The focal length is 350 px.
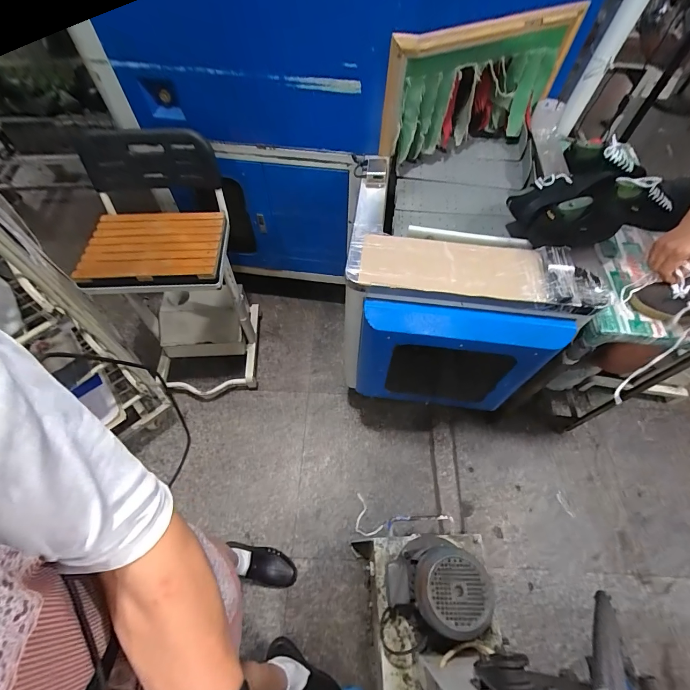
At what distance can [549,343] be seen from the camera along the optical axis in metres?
0.820

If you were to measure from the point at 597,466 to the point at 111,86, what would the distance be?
6.702ft

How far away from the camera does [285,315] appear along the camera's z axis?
1.702m

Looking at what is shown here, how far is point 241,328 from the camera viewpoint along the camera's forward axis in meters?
1.411

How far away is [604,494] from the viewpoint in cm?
132.3

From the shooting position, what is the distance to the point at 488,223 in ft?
3.320

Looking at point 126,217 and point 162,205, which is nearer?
point 126,217

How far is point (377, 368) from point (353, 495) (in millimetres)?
597

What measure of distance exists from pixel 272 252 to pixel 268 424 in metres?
0.709

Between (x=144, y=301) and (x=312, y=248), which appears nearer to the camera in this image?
(x=144, y=301)

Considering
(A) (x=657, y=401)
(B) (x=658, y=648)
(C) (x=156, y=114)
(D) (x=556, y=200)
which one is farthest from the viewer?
(A) (x=657, y=401)

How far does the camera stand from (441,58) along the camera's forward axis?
840mm

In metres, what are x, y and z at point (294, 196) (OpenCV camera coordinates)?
(-0.180, -0.535, 1.253)

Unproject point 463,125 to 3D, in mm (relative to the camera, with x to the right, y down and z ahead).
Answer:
(350, -648, 1028)

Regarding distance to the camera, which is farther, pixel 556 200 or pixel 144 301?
pixel 144 301

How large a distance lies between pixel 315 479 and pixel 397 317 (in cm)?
79.8

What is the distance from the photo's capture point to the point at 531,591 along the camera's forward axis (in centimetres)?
116.3

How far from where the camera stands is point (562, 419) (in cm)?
139.1

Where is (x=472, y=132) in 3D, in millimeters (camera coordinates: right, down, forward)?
(400, -667, 1094)

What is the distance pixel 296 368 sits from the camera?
155.8 centimetres

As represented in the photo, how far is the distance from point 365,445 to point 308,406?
0.288 meters

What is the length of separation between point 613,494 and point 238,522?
4.581 ft

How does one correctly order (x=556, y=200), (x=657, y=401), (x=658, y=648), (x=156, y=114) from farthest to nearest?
(x=657, y=401)
(x=658, y=648)
(x=156, y=114)
(x=556, y=200)
